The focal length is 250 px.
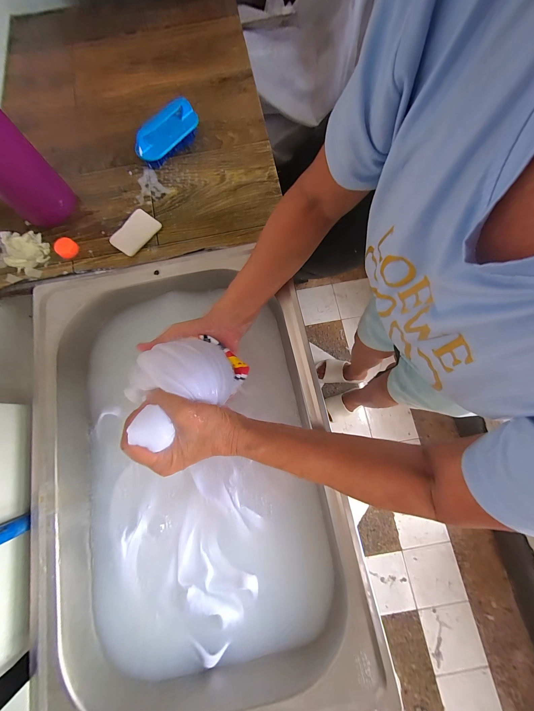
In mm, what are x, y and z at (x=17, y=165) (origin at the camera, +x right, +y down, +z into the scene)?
(-341, -259, 347)

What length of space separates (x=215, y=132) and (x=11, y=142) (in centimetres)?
30.6

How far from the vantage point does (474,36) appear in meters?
0.126

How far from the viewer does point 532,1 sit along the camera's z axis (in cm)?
11.0

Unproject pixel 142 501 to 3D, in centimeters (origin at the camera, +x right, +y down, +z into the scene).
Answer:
(-18.5, 21.7, 37.8)

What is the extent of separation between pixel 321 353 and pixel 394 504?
0.964 m

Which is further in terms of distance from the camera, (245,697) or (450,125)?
(245,697)

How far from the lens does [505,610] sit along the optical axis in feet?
3.084

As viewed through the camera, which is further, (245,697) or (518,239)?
(245,697)

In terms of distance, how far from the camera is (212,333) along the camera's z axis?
13.87 inches

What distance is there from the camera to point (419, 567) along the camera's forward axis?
100.6 centimetres

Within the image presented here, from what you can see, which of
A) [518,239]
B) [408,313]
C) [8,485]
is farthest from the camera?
[8,485]

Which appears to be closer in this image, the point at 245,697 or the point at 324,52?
the point at 245,697

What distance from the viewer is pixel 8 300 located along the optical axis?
0.439 meters

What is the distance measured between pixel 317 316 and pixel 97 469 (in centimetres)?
106.8

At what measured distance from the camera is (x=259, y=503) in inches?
14.61

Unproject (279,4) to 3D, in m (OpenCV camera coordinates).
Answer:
(0.041, -1.177, 0.851)

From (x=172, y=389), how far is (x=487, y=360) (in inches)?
10.16

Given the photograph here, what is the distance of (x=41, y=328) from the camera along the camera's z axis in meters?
0.391

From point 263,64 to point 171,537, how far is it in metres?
1.272

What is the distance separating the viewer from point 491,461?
0.615 ft

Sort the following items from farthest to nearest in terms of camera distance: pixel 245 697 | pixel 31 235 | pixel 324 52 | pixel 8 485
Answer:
1. pixel 324 52
2. pixel 31 235
3. pixel 8 485
4. pixel 245 697

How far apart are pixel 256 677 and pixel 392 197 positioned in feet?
1.788
